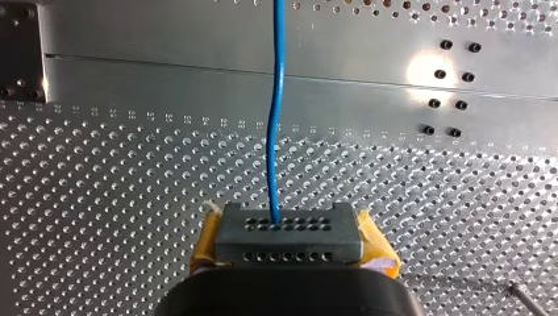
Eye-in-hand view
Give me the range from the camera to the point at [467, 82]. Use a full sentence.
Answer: The point at [467, 82] has a depth from the camera of 0.425 meters.
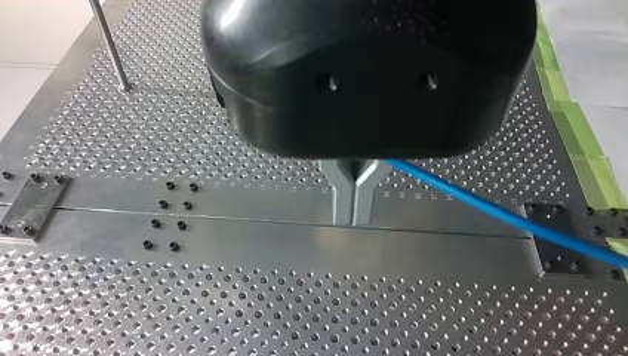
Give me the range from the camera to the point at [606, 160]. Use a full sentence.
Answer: The point at [606, 160] has a depth from the camera of 0.622 meters.
